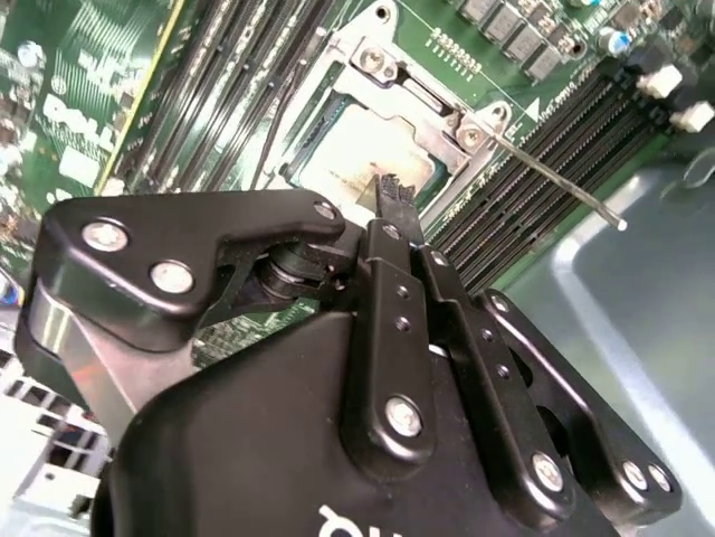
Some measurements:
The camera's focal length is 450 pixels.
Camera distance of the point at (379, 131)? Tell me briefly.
16.3 centimetres from the camera.
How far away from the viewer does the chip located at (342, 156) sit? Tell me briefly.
Roughly 16.8 centimetres.
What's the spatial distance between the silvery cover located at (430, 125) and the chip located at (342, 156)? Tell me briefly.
That's roughly 3.4 centimetres.
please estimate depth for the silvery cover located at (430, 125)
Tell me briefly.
Looks like 16.3 centimetres.
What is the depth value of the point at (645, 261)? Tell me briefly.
Somewhere near 16.3 centimetres.
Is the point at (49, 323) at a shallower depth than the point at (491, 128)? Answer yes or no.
yes
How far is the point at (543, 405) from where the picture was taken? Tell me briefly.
10.6 centimetres, roughly.
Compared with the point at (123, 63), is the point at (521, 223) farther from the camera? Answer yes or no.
yes
